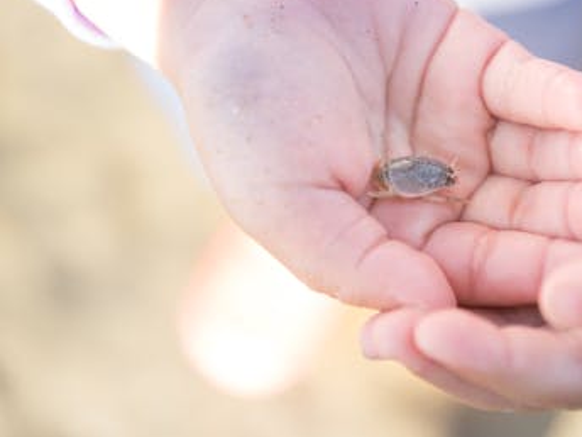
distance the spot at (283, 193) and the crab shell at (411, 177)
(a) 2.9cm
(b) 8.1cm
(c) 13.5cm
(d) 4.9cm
(a)

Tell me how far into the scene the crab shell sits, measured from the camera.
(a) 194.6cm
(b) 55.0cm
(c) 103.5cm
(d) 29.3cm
(d)

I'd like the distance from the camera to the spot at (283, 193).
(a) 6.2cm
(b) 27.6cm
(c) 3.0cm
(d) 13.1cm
(b)

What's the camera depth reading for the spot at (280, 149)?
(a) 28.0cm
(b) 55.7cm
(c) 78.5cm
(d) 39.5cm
(a)

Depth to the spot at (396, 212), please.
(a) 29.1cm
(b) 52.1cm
(a)

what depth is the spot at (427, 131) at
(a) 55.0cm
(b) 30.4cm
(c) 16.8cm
(b)

